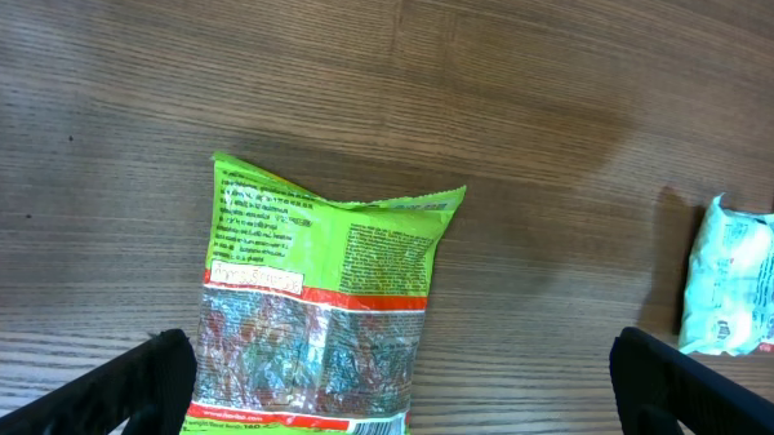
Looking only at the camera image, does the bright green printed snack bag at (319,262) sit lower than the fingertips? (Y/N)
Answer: N.
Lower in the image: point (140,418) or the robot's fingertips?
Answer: Point (140,418).
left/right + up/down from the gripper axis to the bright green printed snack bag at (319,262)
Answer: Left 4.6 cm / down 5.7 cm.
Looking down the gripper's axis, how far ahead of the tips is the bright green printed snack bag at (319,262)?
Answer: 12.1 cm.
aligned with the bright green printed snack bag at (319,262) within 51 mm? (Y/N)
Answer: N.
